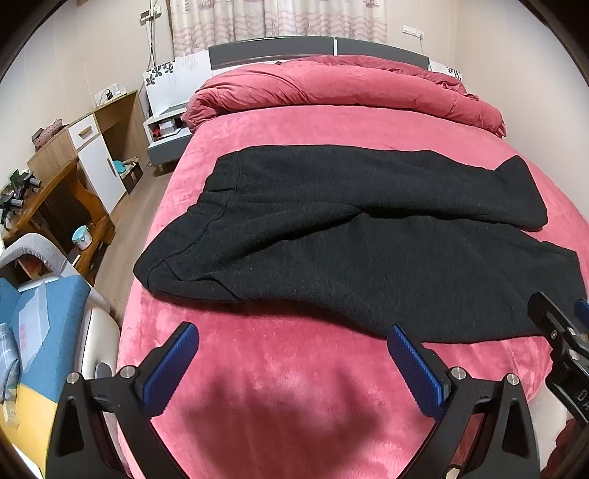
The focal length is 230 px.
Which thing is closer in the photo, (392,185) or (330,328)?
(330,328)

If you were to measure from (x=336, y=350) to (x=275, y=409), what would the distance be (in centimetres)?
8.0

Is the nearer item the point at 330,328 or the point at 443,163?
the point at 330,328

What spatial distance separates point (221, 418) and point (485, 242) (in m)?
0.414

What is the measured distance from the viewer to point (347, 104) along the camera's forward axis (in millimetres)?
739

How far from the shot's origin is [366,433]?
0.478ft

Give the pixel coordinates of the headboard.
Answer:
(272, 51)

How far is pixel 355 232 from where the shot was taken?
279 mm

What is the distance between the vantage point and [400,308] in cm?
21.7

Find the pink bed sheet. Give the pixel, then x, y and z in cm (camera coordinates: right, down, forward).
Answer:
(294, 368), at (0.3, 10.4, 19.2)

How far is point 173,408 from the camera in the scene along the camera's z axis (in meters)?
0.163

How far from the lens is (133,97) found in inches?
46.45

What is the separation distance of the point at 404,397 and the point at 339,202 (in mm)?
238

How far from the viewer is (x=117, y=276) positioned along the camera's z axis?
87.9 centimetres

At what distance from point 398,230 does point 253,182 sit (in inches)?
9.14

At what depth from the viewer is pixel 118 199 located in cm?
116.8

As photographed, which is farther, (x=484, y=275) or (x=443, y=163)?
(x=443, y=163)

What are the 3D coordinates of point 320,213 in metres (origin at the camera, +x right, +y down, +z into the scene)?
(0.036, -0.053, 0.274)

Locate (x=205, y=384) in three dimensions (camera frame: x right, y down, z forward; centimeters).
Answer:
(-8.2, 12.3, 18.1)
